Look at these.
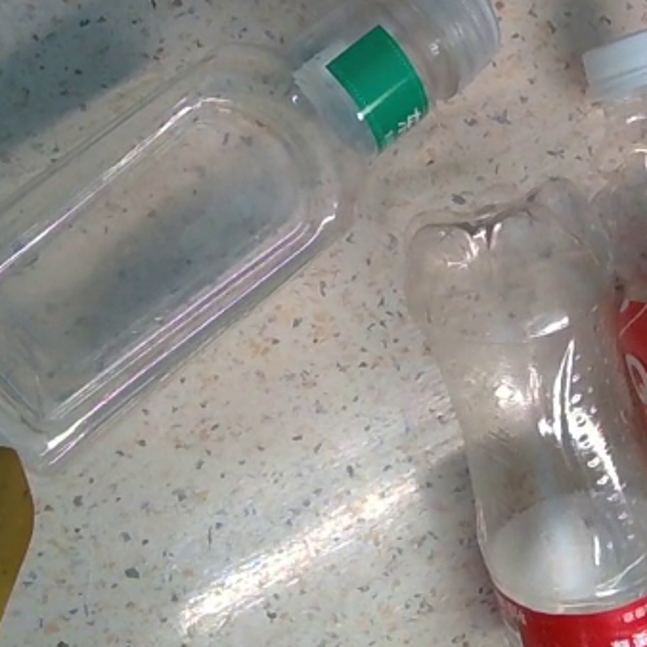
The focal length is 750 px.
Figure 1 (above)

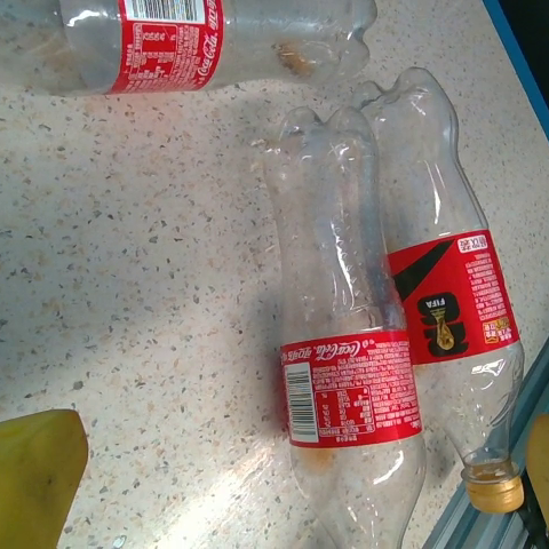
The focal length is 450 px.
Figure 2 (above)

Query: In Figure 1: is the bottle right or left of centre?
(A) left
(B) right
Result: A
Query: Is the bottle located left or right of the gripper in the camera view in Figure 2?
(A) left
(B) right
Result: B
